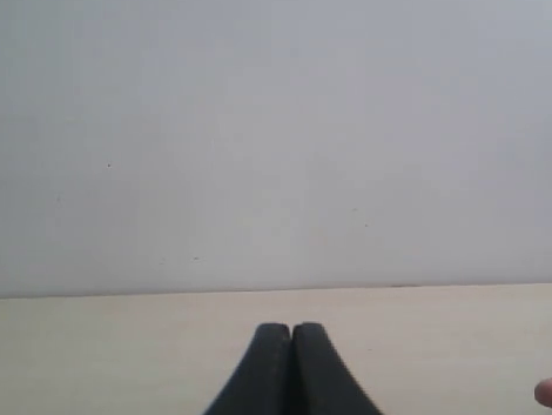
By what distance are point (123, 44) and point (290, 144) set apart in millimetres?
210

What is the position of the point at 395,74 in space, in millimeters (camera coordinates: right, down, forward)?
(130, -145, 630)

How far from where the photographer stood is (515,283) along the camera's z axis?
71.3 centimetres

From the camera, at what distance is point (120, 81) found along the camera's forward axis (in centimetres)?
64.0

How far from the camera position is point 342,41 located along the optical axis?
619 mm

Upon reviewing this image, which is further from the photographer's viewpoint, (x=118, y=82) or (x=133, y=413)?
(x=118, y=82)

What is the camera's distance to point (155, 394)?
52.6 cm

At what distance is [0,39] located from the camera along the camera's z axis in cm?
62.7

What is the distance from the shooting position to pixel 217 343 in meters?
0.60

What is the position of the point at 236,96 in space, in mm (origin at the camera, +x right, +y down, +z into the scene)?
(-44, -123, 643)

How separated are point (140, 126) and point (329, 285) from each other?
298mm

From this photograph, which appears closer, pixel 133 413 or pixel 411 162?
pixel 133 413

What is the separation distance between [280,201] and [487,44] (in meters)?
0.29

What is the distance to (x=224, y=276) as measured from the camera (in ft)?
2.38

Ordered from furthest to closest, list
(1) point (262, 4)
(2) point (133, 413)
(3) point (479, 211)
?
(3) point (479, 211) > (1) point (262, 4) > (2) point (133, 413)

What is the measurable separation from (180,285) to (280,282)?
12.5 centimetres

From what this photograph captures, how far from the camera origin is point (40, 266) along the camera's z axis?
725 millimetres

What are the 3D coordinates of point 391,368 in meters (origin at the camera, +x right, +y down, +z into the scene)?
(0.109, 0.152, 0.547)

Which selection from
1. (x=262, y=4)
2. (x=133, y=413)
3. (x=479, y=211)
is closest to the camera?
(x=133, y=413)

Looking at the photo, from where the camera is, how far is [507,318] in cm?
63.2

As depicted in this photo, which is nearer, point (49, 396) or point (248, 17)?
point (49, 396)

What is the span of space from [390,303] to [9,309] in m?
0.45

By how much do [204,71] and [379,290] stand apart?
1.089ft
